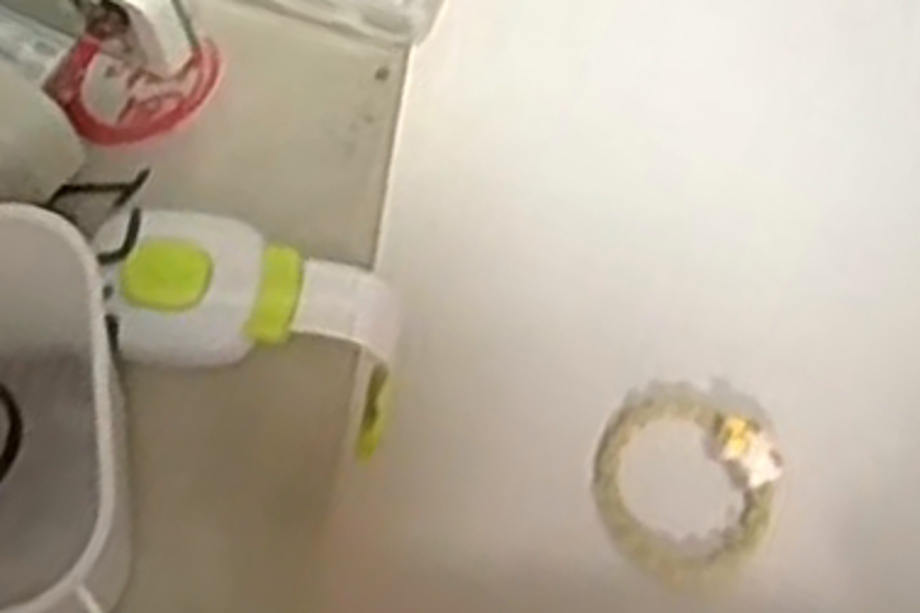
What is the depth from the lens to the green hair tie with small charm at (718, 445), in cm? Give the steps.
Edge pixels: (685, 383), (685, 580)
Physical size across the view ≈ 6.1 cm
Apparent size = 580 − 383 = 197 px
Focal length ≈ 1670 px
Distance = focal length × physical size ÷ apparent size = 1670 × 6.1 ÷ 197 = 51.7 cm
